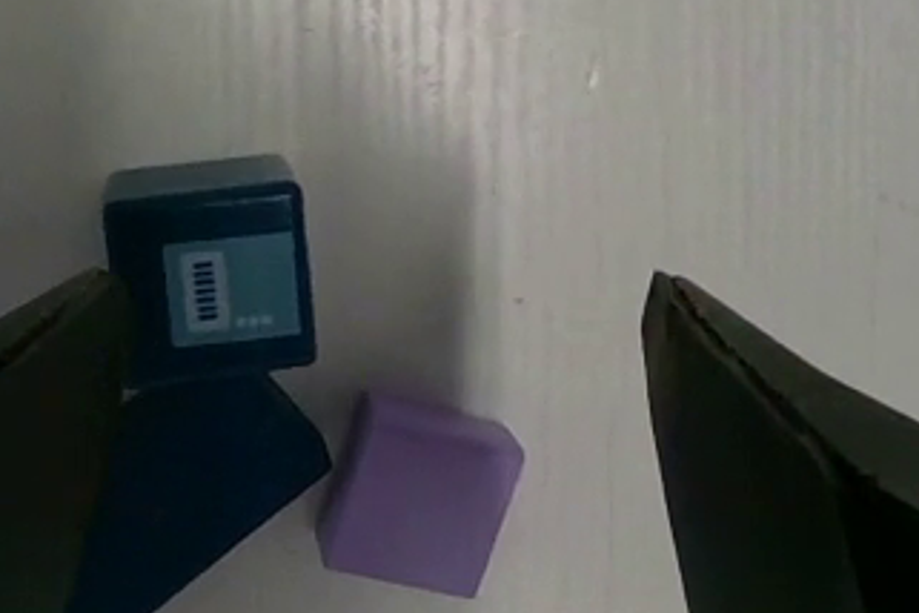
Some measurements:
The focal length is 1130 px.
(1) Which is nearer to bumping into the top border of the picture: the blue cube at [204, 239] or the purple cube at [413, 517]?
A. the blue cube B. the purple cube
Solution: A. the blue cube
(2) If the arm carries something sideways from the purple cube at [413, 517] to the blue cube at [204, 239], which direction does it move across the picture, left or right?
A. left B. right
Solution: A. left
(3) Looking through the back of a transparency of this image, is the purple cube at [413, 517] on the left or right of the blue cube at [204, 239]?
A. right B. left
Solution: B. left
